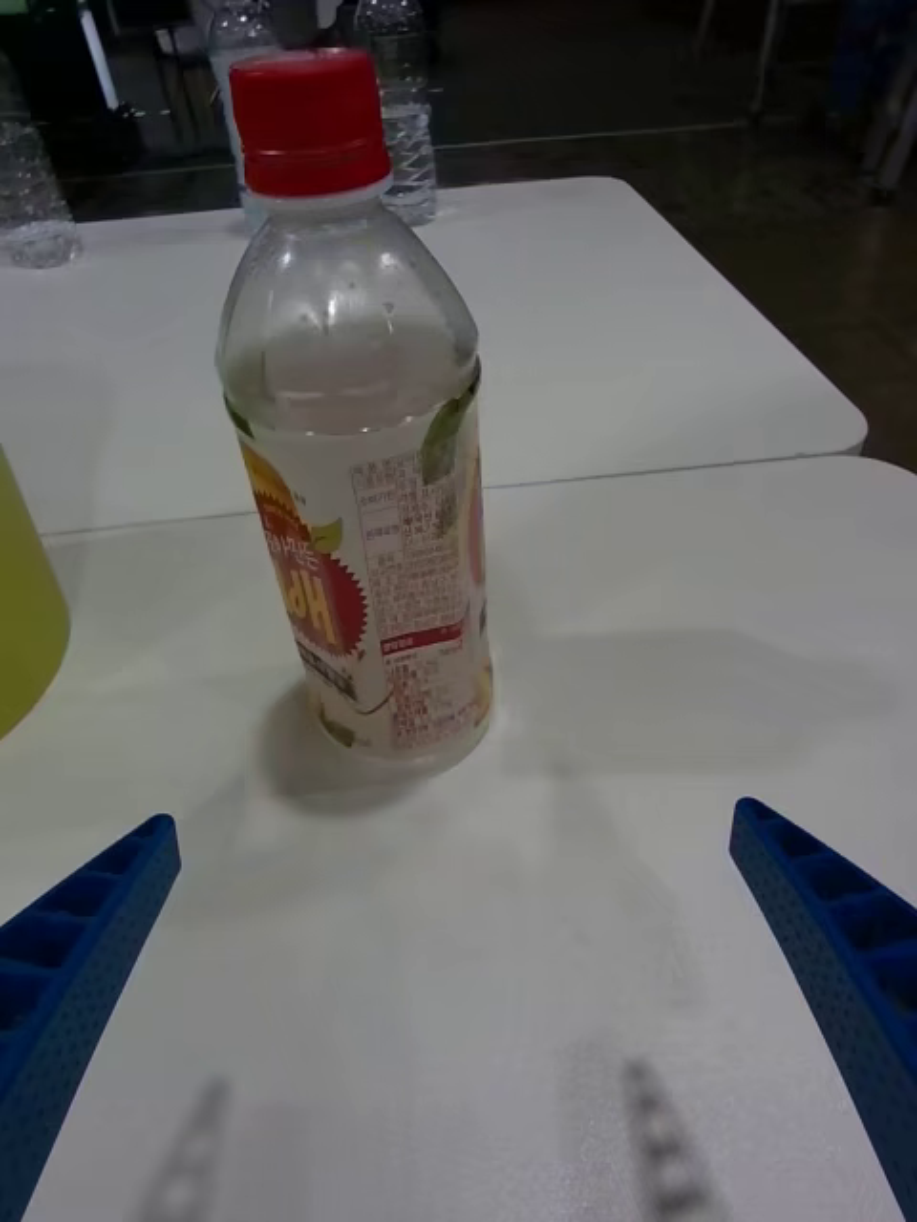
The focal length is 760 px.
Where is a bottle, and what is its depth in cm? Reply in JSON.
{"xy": [356, 442], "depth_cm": 18.0}
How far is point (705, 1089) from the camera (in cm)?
19.3
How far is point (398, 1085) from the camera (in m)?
0.198
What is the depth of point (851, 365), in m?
2.089
